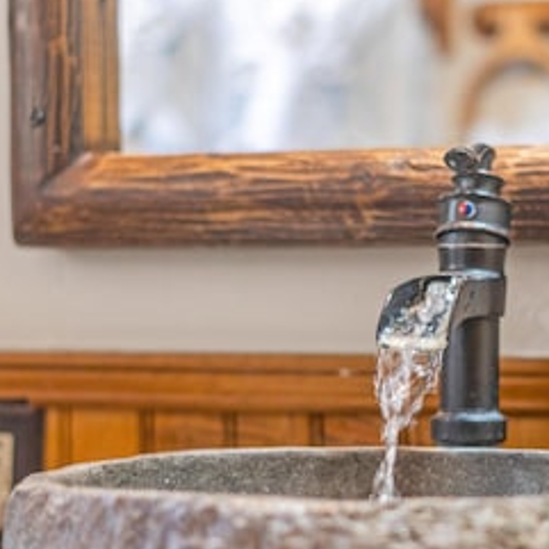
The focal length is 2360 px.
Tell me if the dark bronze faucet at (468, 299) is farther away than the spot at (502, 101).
Nope.
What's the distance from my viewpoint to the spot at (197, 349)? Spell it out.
Six feet.
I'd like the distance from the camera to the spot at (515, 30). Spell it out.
Six feet.
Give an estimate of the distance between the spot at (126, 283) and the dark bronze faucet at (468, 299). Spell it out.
One foot.
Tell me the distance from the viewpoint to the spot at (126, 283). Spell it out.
Six feet.
